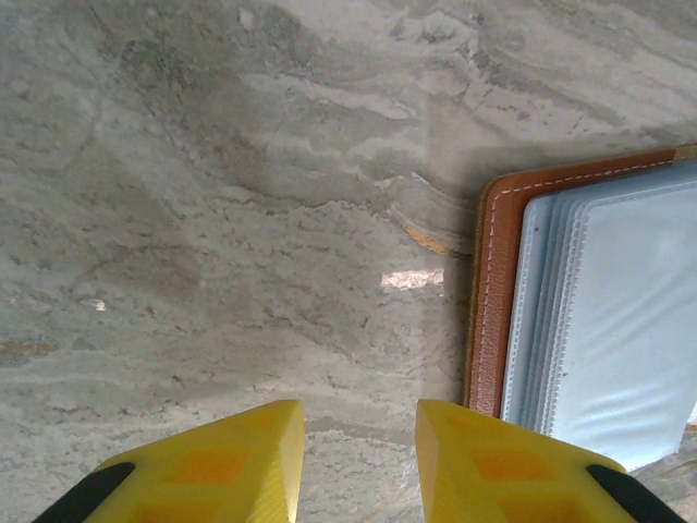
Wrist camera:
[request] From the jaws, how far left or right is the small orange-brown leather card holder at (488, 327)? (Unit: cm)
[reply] 3.2 cm to the right
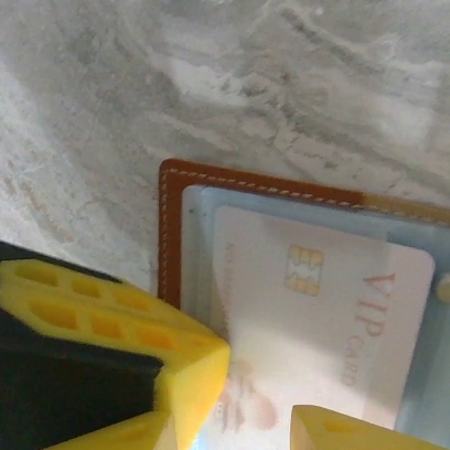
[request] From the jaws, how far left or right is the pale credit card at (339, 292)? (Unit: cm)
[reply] 2.5 cm to the right
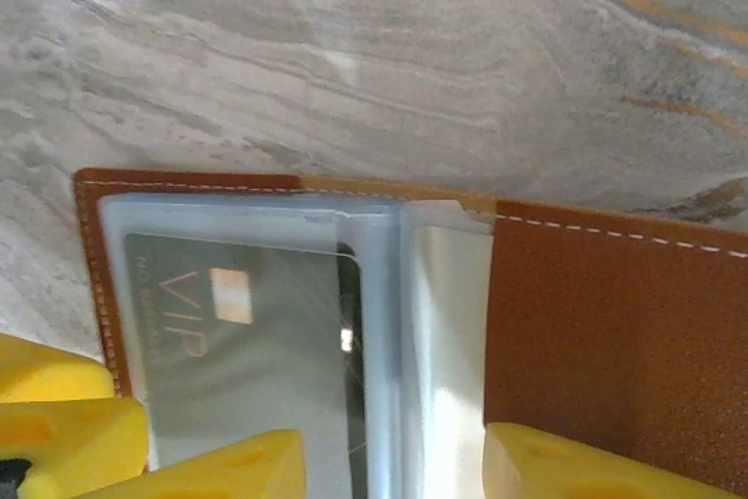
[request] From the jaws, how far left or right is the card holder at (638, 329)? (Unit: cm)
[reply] 3.8 cm to the right
